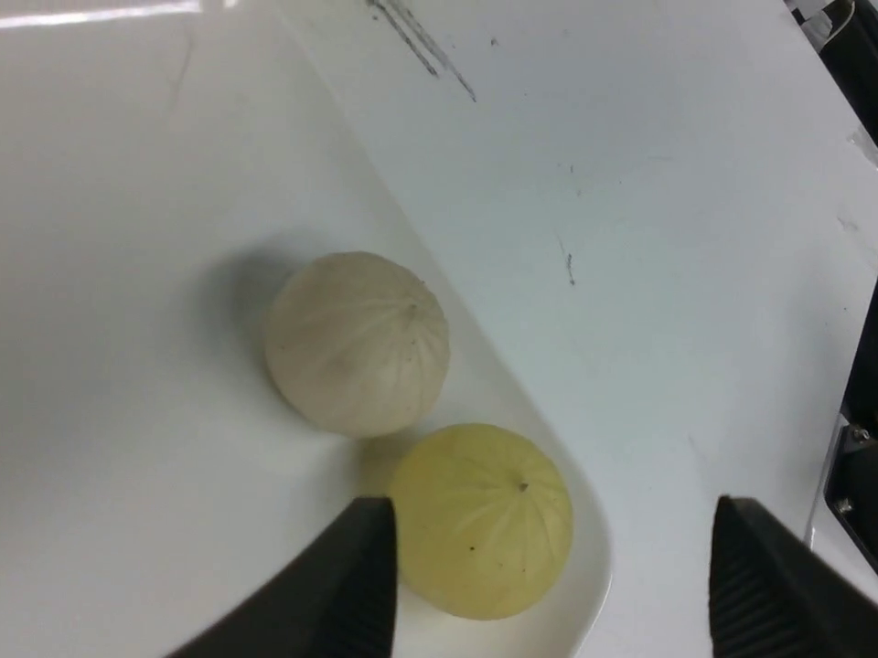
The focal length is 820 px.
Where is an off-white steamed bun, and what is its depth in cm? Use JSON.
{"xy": [357, 343], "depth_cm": 20.5}
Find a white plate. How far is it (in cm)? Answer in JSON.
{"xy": [72, 273], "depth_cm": 18.6}
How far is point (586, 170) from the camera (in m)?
0.359
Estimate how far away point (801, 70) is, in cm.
62.6
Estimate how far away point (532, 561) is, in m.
0.214
